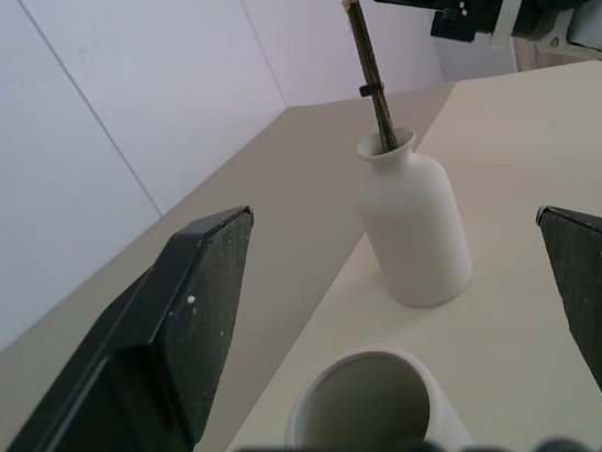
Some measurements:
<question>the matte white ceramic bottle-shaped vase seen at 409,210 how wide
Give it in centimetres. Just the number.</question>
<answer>7.5</answer>
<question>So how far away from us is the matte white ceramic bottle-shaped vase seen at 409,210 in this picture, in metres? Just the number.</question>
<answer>0.326</answer>
